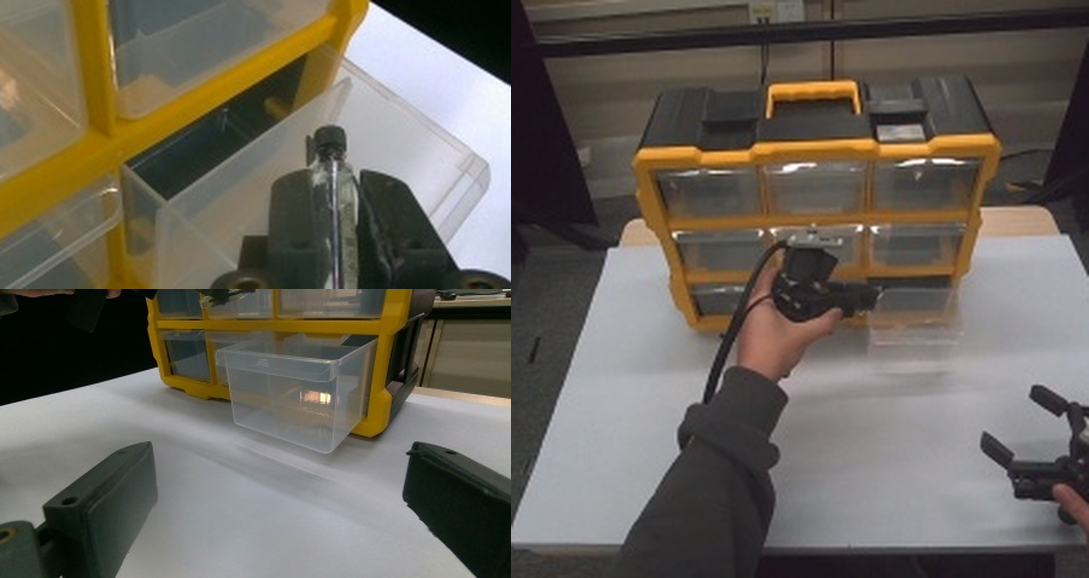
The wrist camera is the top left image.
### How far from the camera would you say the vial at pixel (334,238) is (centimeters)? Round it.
9 centimeters

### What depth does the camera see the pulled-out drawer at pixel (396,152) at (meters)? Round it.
0.23 meters

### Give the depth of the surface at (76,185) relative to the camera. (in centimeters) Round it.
15 centimeters

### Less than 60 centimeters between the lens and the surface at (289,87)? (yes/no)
yes

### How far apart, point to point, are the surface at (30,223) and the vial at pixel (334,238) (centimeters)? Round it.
9 centimeters

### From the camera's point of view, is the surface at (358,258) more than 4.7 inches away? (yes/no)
no

